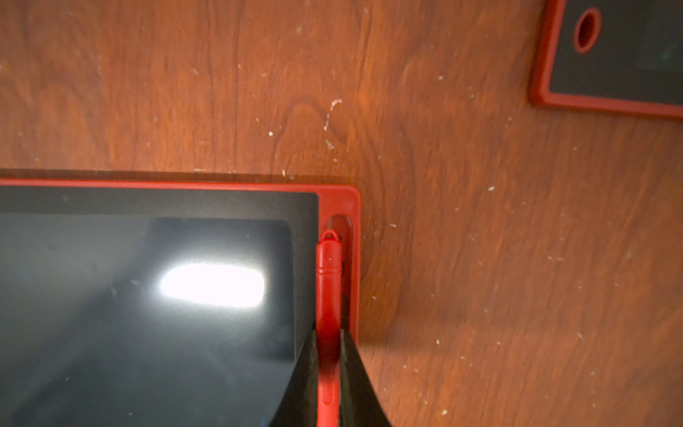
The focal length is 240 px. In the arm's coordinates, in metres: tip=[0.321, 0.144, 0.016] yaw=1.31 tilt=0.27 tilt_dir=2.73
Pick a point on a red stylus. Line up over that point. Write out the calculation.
Red stylus: pixel (328, 288)
Spot straight below the gripper: (332, 339)
Gap right in the image ≈ -0.002 m
Gap up in the image ≈ 0.027 m
Image right, in the arm's axes = (cos(yaw), sin(yaw)) = (cos(1.31), sin(1.31)) = (0.258, 0.966)
Image up, in the arm's axes = (-sin(yaw), cos(yaw)) = (-0.966, 0.258)
Move = gap right × image right + gap up × image up = -0.002 × (0.258, 0.966) + 0.027 × (-0.966, 0.258) = (-0.027, 0.005) m
New position = tip + move = (0.321, 0.144) + (-0.027, 0.005) = (0.294, 0.149) m
Length of the move = √((-0.027)² + 0.005²) = 0.027 m
Lined up already (within 0.02 m)? 0.027 ≥ 0.02, so no
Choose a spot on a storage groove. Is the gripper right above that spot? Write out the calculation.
Storage groove: pixel (342, 225)
Spot straight below the gripper: (332, 339)
Gap right in the image ≈ 0.003 m
Gap up in the image ≈ 0.046 m
Image right, in the arm's axes = (cos(yaw), sin(yaw)) = (cos(1.31), sin(1.31)) = (0.258, 0.966)
Image up, in the arm's axes = (-sin(yaw), cos(yaw)) = (-0.966, 0.258)
Move = gap right × image right + gap up × image up = 0.003 × (0.258, 0.966) + 0.046 × (-0.966, 0.258) = (-0.044, 0.015) m
New position = tip + move = (0.321, 0.144) + (-0.044, 0.015) = (0.277, 0.159) m
Length of the move = √((-0.044)² + 0.015²) = 0.046 m
Lined up (within 0.02 m)? 0.046 ≥ 0.02, so no
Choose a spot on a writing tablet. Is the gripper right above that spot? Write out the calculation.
Writing tablet: pixel (110, 314)
Spot straight below the gripper: (332, 339)
Gap right in the image ≈ -0.088 m
Gap up in the image ≈ 0.012 m
Image right, in the arm's axes = (cos(yaw), sin(yaw)) = (cos(1.31), sin(1.31)) = (0.258, 0.966)
Image up, in the arm's axes = (-sin(yaw), cos(yaw)) = (-0.966, 0.258)
Move = gap right × image right + gap up × image up = -0.088 × (0.258, 0.966) + 0.012 × (-0.966, 0.258) = (-0.034, -0.082) m
New position = tip + move = (0.321, 0.144) + (-0.034, -0.082) = (0.287, 0.062) m
Length of the move = √((-0.034)² + (-0.082)²) = 0.089 m
Lined up (within 0.02 m)? 0.089 ≥ 0.02, so no
